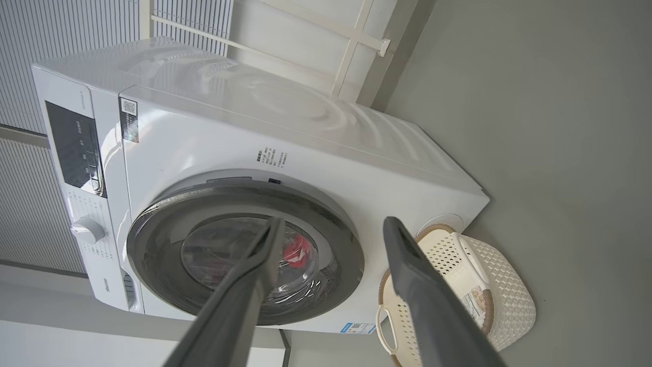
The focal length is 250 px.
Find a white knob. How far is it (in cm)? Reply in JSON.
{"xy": [87, 230], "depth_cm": 47.2}
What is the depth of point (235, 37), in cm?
105.3
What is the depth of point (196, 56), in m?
0.61
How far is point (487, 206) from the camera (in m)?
0.54
